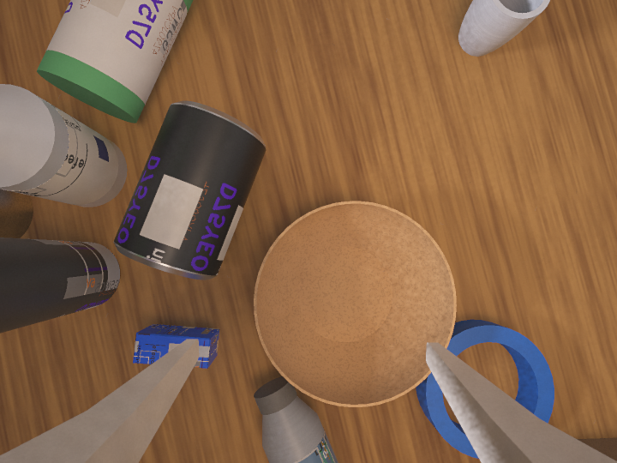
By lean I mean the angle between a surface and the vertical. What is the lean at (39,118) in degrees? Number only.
34
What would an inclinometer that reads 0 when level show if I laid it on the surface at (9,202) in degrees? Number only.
89
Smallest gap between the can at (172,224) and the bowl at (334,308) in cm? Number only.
3
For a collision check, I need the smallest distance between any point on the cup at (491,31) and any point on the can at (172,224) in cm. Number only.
19
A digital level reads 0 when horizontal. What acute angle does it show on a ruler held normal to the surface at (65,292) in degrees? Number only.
0
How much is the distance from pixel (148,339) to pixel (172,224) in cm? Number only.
9
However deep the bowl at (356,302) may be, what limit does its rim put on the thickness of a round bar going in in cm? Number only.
14
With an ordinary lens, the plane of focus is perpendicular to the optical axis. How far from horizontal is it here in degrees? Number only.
4
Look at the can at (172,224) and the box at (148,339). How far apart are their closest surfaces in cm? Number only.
4
